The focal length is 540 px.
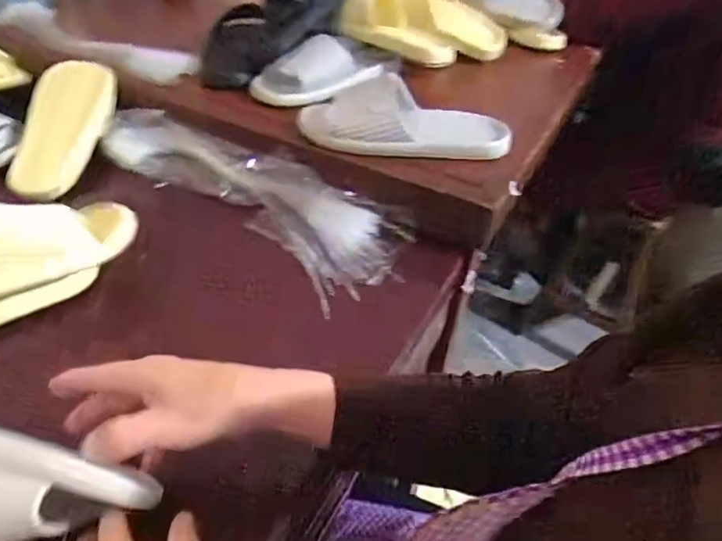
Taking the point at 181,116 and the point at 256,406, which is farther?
the point at 181,116

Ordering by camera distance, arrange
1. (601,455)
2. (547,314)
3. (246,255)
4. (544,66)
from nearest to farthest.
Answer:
(601,455) < (246,255) < (544,66) < (547,314)

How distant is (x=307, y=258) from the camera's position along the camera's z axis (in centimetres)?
62.1

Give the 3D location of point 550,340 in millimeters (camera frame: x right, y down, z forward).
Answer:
(569, 211, 1644)

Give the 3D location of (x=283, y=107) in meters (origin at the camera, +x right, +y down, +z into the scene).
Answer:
(-0.107, -0.224, 0.740)

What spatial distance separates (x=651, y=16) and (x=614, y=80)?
159 mm

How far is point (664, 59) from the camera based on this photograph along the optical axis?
1.16 metres

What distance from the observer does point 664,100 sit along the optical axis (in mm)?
1185

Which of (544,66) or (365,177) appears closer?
(365,177)

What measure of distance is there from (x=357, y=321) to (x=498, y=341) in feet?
3.47

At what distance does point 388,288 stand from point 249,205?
0.691ft

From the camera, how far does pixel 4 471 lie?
32.0 cm

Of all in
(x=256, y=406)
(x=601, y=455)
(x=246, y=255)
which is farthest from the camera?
(x=246, y=255)

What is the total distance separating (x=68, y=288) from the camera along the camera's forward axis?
52.6cm

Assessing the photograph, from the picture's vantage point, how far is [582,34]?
1.09 m

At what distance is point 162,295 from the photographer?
62.5 centimetres

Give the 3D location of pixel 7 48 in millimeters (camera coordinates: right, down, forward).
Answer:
(-567, -356, 853)

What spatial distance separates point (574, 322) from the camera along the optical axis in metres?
1.65

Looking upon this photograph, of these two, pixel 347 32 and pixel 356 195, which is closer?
pixel 356 195

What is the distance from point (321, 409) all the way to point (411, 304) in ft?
1.01

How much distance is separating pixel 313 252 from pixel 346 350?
133 millimetres

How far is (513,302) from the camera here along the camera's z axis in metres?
1.70

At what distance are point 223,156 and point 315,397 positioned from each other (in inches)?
17.53
